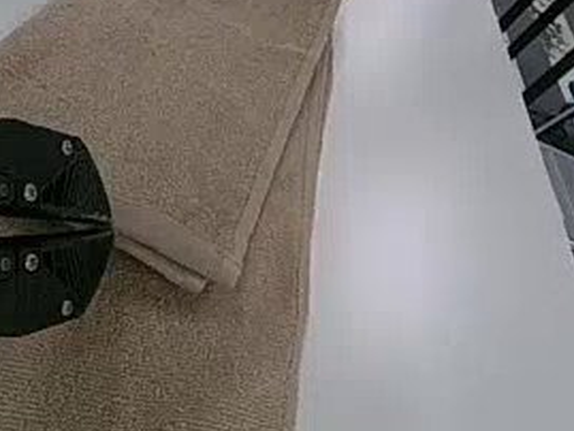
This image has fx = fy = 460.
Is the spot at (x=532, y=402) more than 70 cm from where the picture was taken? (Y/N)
N.
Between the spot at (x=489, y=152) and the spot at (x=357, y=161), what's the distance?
Roughly 15.9 cm.
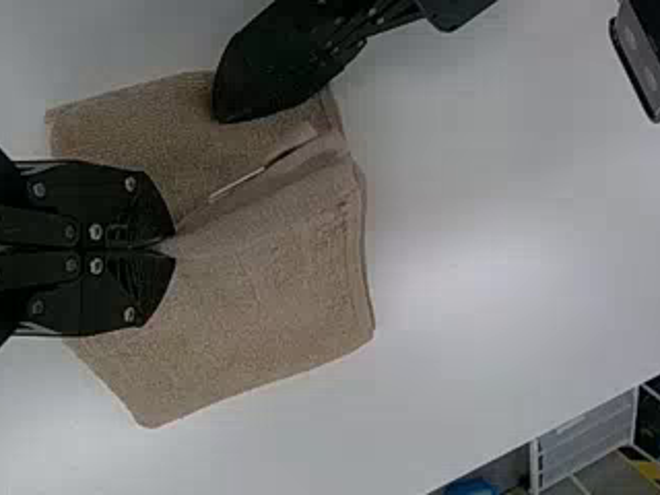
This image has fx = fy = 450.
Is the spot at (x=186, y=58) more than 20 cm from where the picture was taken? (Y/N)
Y.
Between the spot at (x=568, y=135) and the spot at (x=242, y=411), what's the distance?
Roughly 36.1 cm.
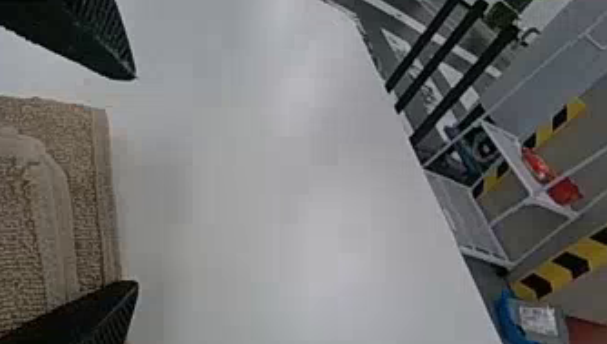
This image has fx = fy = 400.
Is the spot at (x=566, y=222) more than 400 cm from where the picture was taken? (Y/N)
N.
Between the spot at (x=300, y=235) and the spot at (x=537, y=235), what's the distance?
Roughly 203.5 cm.
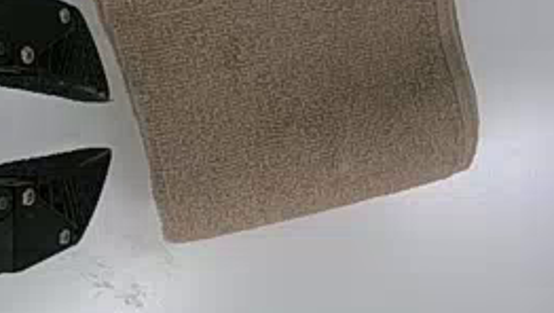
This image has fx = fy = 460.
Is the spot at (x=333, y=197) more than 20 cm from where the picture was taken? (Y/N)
Y.
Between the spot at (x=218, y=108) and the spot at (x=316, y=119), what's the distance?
Roughly 4.9 cm.
